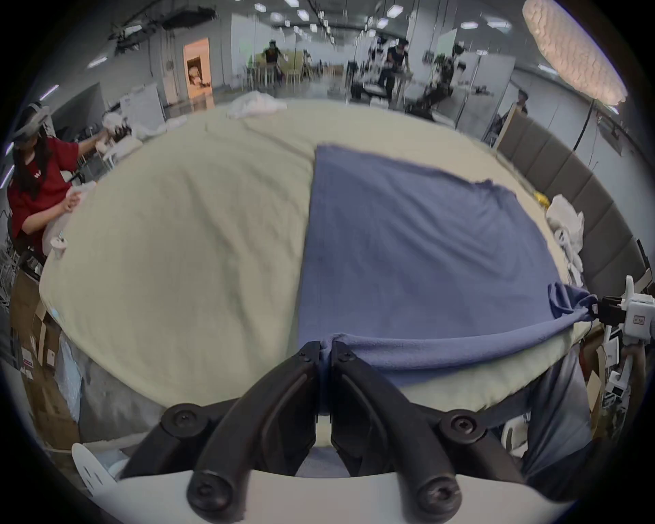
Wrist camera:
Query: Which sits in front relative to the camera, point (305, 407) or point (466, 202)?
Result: point (305, 407)
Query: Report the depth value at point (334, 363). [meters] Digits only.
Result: 0.083
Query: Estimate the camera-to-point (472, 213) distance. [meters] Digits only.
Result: 0.319
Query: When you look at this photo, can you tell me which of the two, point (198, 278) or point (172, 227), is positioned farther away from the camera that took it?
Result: point (172, 227)
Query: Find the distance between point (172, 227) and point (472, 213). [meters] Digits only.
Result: 0.541
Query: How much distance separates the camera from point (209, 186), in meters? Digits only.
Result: 0.283
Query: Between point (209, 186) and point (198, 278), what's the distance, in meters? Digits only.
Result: 0.190
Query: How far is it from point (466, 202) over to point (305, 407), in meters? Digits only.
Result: 0.455
